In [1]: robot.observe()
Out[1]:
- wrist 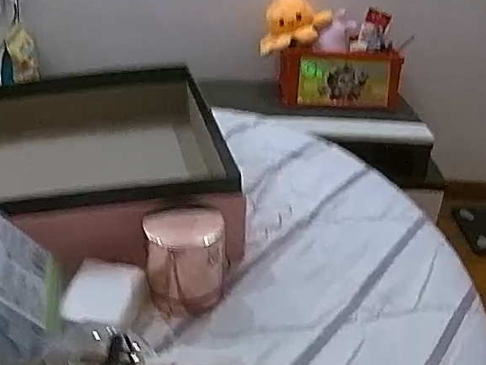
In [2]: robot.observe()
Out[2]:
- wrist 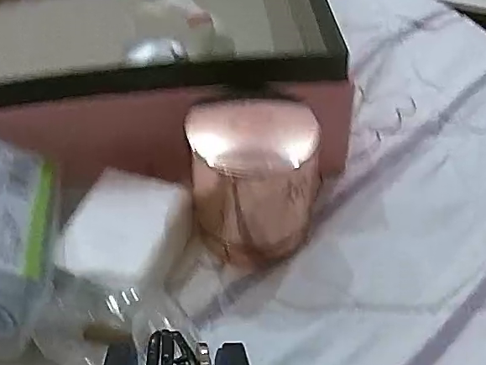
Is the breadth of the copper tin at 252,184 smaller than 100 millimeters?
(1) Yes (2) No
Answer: 1
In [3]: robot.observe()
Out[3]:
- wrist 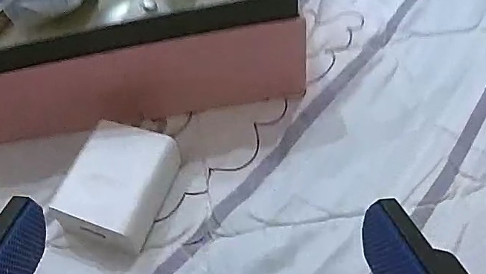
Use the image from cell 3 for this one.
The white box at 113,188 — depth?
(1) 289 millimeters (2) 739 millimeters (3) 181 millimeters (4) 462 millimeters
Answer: 3
